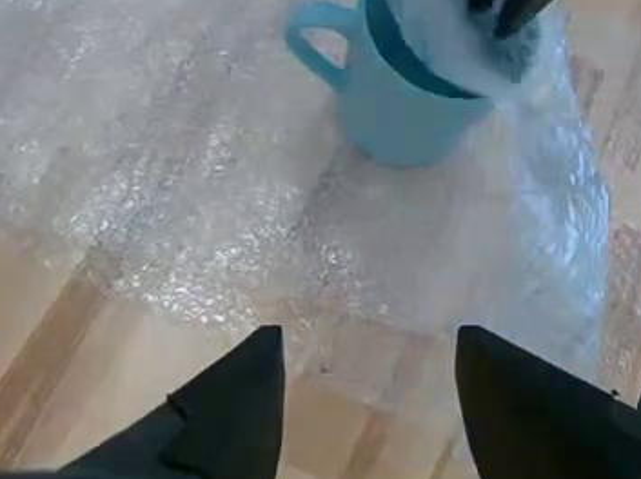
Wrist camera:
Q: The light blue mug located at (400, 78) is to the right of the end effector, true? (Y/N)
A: Y
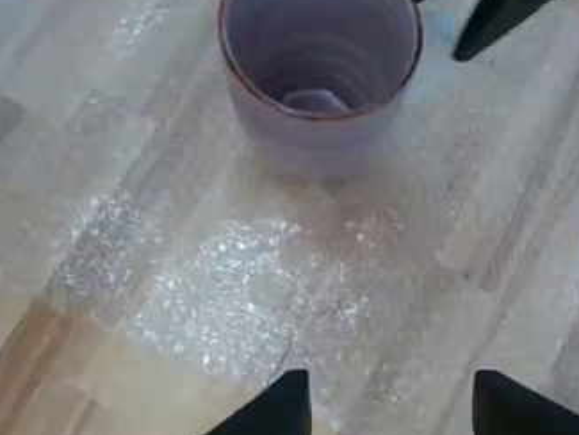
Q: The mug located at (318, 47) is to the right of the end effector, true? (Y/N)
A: N
